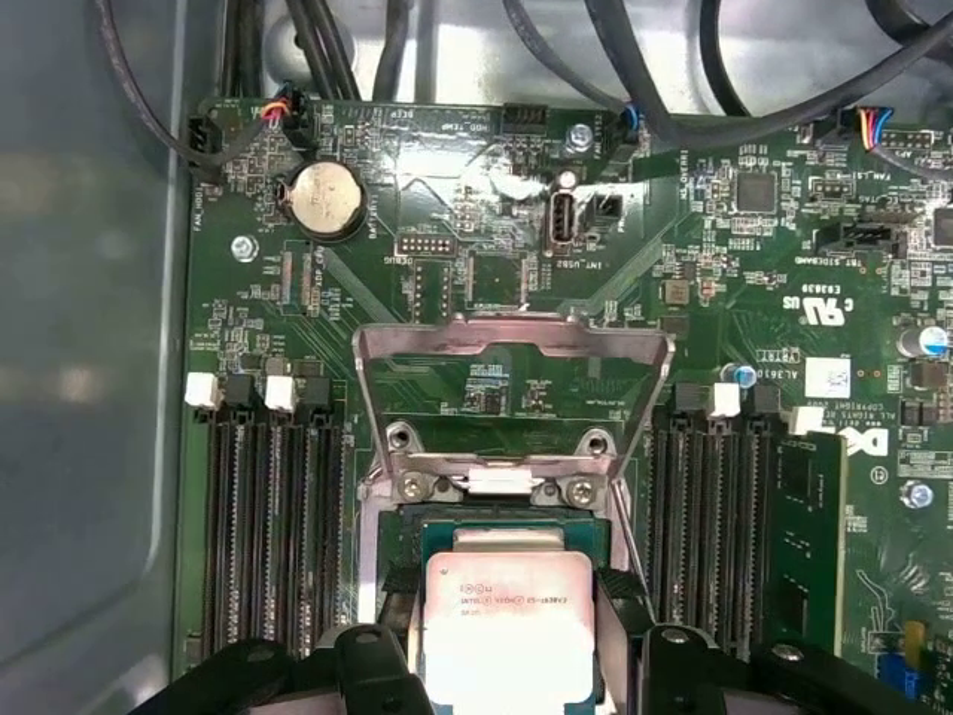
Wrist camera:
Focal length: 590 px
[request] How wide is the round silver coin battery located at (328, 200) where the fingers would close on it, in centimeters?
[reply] Maybe 2.3 centimeters.
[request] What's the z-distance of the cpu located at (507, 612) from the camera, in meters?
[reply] I'd estimate 0.149 meters.
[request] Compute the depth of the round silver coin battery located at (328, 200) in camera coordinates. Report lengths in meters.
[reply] About 0.164 meters.
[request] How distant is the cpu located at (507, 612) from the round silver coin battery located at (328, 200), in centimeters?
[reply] approx 12.0 centimeters
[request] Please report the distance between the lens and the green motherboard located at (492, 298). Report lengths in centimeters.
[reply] Roughly 17.0 centimeters.
